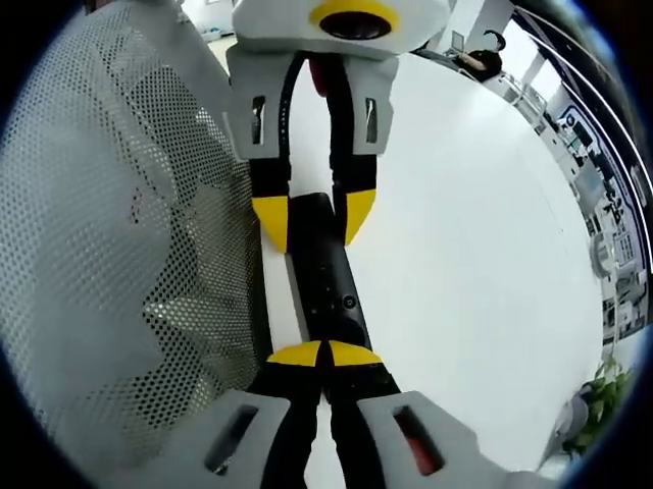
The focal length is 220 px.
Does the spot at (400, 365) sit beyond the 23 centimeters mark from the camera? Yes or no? no
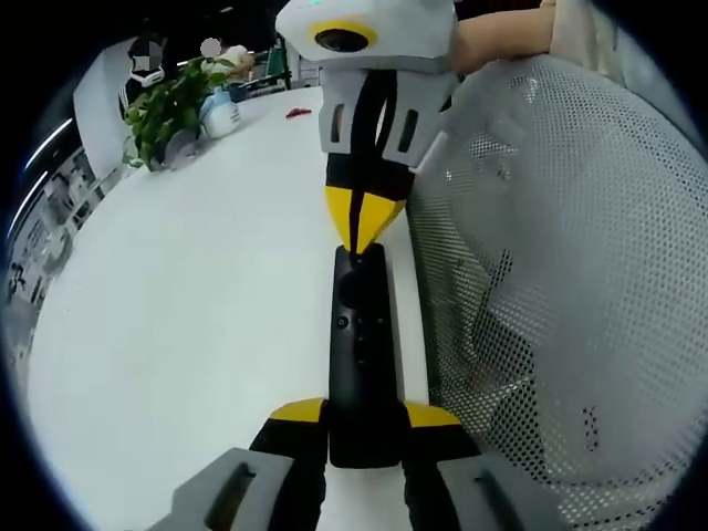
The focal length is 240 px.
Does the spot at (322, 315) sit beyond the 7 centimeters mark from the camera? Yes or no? yes
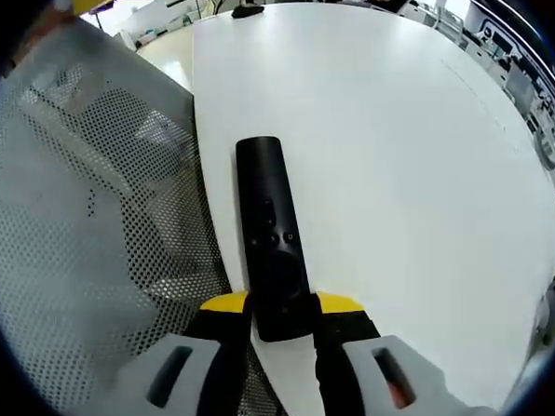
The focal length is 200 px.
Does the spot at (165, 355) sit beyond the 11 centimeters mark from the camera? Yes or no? no
